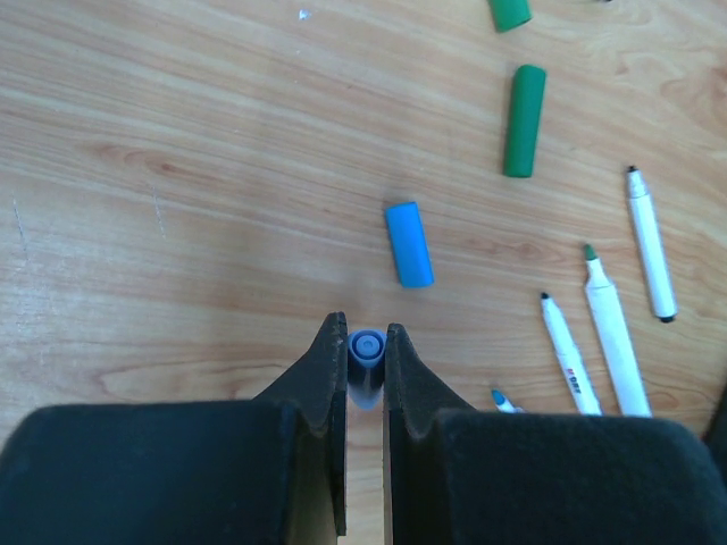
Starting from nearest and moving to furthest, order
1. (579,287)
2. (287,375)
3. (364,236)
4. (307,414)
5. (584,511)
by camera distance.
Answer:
(584,511) → (307,414) → (287,375) → (364,236) → (579,287)

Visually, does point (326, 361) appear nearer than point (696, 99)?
Yes

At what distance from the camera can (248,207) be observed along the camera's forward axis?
145mm

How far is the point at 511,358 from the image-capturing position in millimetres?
198

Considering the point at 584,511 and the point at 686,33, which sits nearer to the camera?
the point at 584,511

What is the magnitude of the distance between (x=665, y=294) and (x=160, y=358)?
231 mm

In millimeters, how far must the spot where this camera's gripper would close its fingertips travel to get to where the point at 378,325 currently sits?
21

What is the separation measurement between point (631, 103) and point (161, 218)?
208 millimetres

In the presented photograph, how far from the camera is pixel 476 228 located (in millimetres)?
181

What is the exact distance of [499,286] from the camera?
19.0 centimetres

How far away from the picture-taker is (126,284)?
135mm

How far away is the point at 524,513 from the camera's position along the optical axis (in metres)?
0.03

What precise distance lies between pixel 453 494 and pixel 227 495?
0.02 meters

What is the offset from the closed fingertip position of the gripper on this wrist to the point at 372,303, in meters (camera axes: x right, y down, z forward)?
(0.001, -0.008, 0.018)

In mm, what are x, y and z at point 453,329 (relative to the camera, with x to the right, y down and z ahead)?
(34, 22, 184)

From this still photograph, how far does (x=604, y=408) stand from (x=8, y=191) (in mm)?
262

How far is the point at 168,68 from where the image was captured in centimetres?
13.1

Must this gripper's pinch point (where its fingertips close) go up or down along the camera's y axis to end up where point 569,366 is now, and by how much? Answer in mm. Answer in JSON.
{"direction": "down", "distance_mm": 23}

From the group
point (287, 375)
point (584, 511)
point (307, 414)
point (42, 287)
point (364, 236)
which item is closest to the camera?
point (584, 511)

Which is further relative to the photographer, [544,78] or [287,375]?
[544,78]

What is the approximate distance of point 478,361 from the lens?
0.19m

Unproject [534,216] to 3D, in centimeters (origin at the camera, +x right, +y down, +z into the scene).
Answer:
(7.1, -2.6, 19.2)

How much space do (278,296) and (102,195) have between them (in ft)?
0.20

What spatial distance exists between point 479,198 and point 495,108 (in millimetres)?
36

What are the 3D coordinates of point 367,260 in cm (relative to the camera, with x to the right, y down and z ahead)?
(-0.1, -0.6, 16.4)

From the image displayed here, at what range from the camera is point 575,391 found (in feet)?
0.68

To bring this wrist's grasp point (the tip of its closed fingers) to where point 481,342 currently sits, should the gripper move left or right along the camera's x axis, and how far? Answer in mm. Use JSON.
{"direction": "right", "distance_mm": 48}
